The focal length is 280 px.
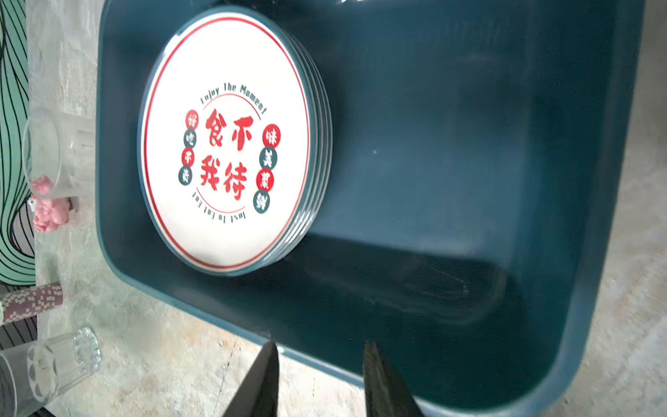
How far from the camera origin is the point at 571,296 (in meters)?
0.12

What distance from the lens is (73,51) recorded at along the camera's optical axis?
1.275 ft

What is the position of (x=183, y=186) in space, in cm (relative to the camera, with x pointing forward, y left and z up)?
(26.5, 14.4, 2.0)

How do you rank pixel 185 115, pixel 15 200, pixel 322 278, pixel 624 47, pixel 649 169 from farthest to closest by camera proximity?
1. pixel 15 200
2. pixel 185 115
3. pixel 322 278
4. pixel 649 169
5. pixel 624 47

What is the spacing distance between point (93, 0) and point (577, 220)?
0.56 meters

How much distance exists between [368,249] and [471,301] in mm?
74

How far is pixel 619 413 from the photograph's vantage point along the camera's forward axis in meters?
0.17

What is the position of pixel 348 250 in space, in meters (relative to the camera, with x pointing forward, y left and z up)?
(0.227, -0.011, -0.031)

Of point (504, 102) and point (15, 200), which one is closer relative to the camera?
point (504, 102)

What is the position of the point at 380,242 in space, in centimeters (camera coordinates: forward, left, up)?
(21.6, -3.4, -2.3)

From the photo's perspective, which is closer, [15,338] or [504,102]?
[504,102]

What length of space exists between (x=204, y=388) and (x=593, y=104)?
0.39 m

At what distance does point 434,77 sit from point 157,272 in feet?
0.87

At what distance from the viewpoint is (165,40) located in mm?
263

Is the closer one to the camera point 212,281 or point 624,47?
point 624,47

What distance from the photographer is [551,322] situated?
129mm

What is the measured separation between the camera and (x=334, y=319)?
0.20m

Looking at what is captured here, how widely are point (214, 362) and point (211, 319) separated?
0.464ft

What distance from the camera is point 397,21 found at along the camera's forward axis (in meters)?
0.20

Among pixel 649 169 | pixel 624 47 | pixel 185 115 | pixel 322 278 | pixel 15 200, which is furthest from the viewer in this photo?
pixel 15 200

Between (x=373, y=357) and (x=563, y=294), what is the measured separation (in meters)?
0.09

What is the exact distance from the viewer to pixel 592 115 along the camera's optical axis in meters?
0.12

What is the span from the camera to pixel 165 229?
0.26 metres
